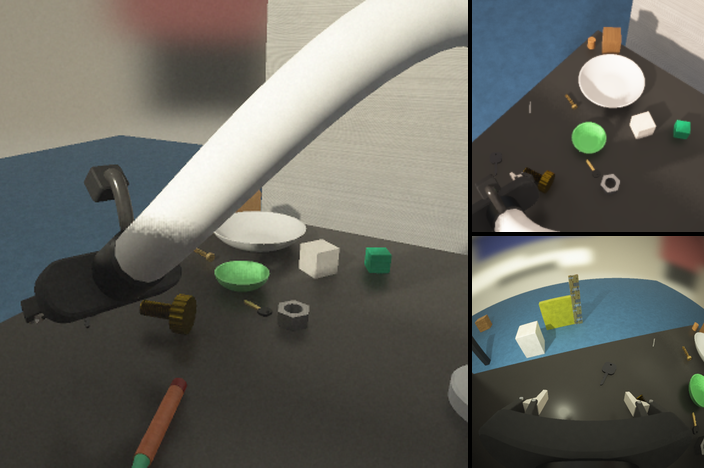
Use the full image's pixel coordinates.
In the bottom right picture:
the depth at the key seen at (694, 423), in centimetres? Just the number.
12.6
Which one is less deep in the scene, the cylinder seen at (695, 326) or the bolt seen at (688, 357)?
bolt
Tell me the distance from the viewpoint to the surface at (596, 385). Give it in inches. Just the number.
8.3
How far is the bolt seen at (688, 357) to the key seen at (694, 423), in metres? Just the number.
0.169
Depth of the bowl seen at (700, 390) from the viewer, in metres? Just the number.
0.167
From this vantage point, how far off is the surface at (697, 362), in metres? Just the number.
0.223
